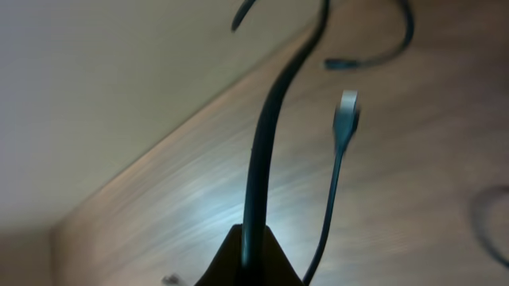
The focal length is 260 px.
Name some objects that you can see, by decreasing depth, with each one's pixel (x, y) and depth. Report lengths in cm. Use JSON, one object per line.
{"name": "black cable", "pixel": [332, 64], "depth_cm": 43.2}
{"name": "black cable", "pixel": [320, 249], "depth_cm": 41.1}
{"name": "black cable", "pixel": [481, 203], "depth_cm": 31.1}

